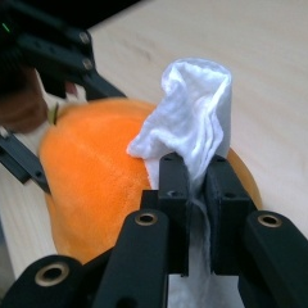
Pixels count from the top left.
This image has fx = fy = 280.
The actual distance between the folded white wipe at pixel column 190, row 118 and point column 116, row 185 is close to 0.036m.
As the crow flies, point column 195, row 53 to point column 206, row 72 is 0.304m.
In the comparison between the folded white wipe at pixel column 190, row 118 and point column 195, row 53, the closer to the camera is the folded white wipe at pixel column 190, row 118.
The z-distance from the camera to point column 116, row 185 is 0.101m.
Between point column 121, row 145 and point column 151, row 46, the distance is 0.361m.
